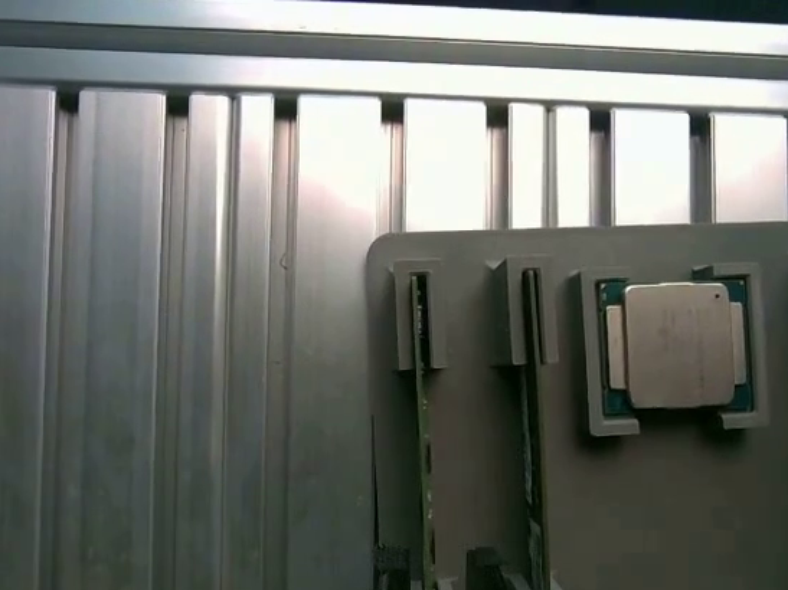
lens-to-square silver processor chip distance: 19.3 cm
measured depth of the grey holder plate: 20.5 cm
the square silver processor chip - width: 3.8 cm
